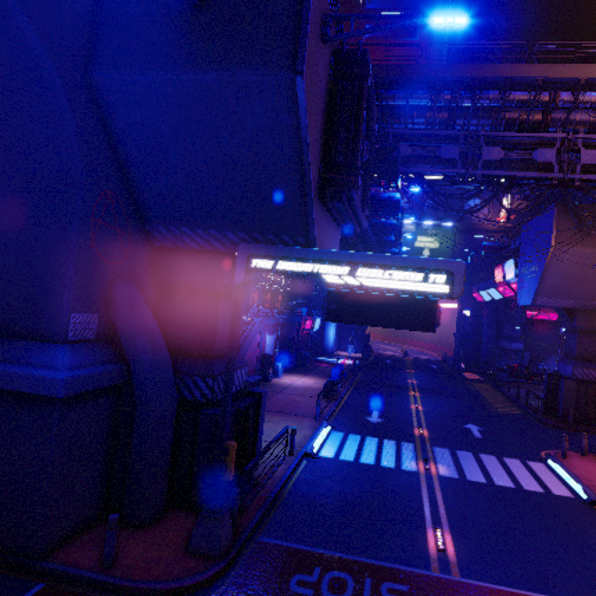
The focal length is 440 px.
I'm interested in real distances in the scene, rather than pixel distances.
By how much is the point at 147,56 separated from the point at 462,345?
49416 mm

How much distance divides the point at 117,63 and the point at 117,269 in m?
4.98

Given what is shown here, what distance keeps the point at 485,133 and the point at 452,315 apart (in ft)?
159

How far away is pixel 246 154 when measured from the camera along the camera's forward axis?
10606mm

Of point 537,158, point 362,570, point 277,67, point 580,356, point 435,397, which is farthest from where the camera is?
point 435,397

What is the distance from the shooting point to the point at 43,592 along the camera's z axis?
9150mm

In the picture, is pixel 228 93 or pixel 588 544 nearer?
pixel 228 93

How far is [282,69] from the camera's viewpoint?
9126 millimetres

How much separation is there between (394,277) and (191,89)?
6.16 metres

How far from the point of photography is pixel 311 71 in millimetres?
9557

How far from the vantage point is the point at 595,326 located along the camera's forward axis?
28.2m

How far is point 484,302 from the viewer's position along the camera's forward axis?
5629 cm

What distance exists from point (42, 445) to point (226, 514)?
4.40 m

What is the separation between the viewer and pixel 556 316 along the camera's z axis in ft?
181

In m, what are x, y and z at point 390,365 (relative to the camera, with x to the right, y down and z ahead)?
(10.81, 7.72, 51.23)

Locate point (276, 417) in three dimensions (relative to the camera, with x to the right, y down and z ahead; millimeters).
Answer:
(-1037, 6080, 22917)

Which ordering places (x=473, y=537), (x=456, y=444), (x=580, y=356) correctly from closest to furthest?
(x=473, y=537) < (x=456, y=444) < (x=580, y=356)

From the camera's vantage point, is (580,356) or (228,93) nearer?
(228,93)

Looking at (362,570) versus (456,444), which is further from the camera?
(456,444)

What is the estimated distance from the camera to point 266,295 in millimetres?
53934

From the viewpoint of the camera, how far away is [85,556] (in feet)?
33.1

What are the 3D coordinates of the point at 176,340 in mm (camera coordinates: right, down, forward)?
(-3666, 1266, 13801)

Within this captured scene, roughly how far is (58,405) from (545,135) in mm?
25218
